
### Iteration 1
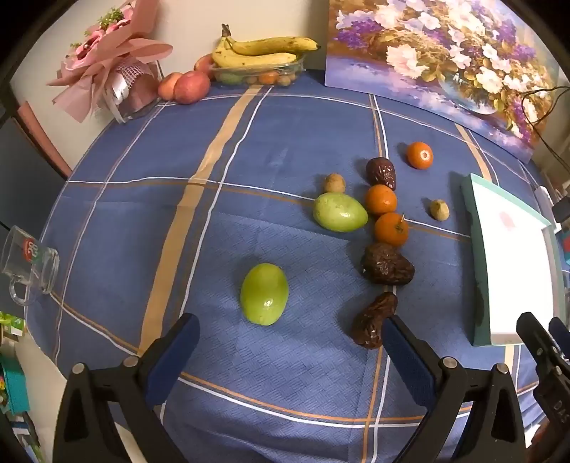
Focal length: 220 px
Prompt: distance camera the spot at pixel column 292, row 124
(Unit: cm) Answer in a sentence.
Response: It's about 28.1 centimetres away.


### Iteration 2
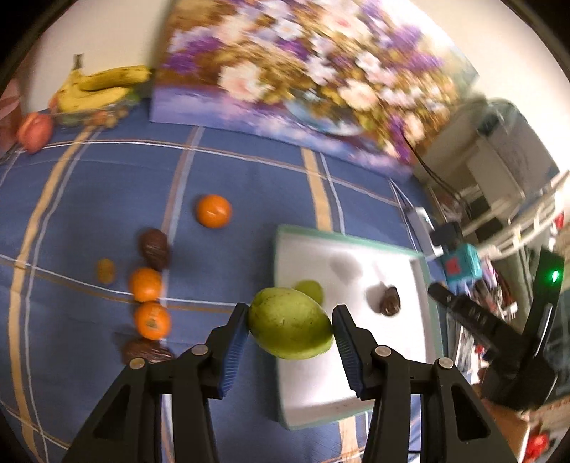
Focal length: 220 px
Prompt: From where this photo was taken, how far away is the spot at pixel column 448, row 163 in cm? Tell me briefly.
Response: Around 51.3 centimetres.

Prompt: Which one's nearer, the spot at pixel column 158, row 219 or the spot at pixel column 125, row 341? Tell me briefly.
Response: Looks like the spot at pixel column 125, row 341.

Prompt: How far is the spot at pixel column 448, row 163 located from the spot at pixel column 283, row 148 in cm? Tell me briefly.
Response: Around 54.1 centimetres.

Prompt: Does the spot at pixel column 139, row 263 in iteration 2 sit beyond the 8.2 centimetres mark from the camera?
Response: Yes.

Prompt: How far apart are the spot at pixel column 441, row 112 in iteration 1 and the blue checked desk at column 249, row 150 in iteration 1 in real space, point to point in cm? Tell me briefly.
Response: About 40.3 centimetres apart.

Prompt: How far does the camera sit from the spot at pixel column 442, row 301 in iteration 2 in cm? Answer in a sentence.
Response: It's 17.5 centimetres away.

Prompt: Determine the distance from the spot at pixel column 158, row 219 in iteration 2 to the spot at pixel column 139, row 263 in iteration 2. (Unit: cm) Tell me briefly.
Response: About 5.8 centimetres, straight-line.

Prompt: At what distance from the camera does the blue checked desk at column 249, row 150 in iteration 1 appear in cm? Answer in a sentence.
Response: I'd say 26.3 centimetres.

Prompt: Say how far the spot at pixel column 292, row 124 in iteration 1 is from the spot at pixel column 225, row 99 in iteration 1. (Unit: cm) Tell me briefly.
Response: ~16.1 centimetres

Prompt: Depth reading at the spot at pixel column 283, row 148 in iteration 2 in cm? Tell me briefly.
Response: About 36.5 centimetres from the camera.

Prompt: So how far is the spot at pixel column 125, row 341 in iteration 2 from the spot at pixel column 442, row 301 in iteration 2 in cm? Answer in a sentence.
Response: The distance is about 31.8 centimetres.

